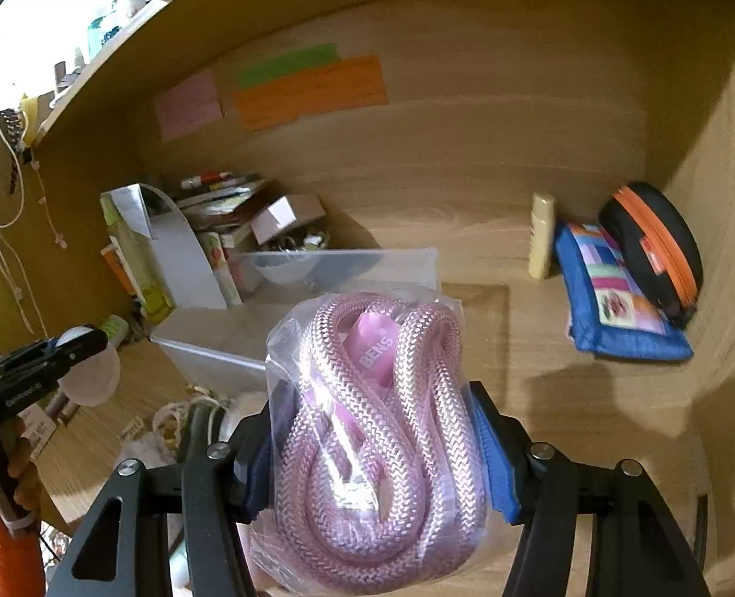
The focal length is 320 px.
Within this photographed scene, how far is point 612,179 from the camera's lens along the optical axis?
0.927 ft

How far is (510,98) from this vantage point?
278mm

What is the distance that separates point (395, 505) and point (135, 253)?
0.49 metres

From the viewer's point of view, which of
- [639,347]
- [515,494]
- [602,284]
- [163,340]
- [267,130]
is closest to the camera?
[515,494]

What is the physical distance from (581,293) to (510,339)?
0.08 metres

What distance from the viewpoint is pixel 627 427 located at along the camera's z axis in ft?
0.59

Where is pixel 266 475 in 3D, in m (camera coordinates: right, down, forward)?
(-0.028, 0.048, 0.075)

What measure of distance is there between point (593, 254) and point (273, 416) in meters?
0.31

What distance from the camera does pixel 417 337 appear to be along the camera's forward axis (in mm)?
103

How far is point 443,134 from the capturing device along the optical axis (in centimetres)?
32.9

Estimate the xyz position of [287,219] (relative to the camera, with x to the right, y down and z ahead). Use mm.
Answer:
(-96, -95, 374)

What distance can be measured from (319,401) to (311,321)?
0.03 metres

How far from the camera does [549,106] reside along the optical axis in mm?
267

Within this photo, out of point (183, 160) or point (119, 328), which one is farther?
point (183, 160)

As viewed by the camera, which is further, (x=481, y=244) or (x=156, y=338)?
(x=481, y=244)

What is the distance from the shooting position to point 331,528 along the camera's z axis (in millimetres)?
71

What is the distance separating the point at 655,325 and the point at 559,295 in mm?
134

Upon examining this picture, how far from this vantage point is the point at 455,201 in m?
0.37

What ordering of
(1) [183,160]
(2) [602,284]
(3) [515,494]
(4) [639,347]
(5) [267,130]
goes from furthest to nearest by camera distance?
(1) [183,160], (5) [267,130], (2) [602,284], (4) [639,347], (3) [515,494]

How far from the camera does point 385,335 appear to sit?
107mm

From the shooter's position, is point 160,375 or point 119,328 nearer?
point 160,375

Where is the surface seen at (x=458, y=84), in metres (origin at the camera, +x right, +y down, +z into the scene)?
(0.097, -0.236, 0.288)

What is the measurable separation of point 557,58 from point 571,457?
15.00 inches
